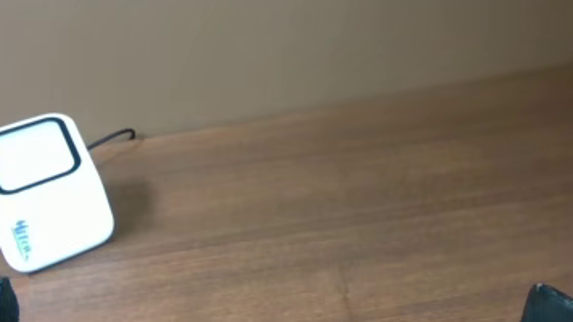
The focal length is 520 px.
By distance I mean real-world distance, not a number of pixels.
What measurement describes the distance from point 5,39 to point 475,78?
1.860ft

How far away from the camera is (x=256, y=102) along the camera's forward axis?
641 mm

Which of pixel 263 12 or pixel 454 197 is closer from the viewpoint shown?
pixel 454 197

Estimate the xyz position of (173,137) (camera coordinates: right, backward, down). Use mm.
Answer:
(-138, -628, -29)

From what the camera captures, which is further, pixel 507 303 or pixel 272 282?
pixel 272 282

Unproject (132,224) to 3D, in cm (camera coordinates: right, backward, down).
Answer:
(-13.9, -47.4, 5.7)

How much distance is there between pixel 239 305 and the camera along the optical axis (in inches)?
14.65

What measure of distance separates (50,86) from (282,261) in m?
0.367

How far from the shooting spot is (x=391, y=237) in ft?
1.372

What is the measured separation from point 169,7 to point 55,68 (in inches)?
5.95

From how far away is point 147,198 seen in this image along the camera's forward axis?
0.510 metres

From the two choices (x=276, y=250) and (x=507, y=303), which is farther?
(x=276, y=250)

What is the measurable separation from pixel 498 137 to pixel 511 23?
0.192 metres

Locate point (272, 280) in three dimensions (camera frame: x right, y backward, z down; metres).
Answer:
(-0.011, -0.389, 0.087)

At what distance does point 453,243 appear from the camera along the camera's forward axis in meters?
0.403

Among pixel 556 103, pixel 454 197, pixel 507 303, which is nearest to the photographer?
pixel 507 303

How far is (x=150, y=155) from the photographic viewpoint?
59.5 cm

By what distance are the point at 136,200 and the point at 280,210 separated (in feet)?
0.486

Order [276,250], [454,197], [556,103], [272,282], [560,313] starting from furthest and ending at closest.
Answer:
[556,103] → [454,197] → [276,250] → [272,282] → [560,313]

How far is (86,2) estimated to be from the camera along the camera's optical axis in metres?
0.554

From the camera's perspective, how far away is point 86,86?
0.599m

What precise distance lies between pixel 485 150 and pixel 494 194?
0.076 m

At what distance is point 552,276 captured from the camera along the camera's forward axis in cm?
36.3
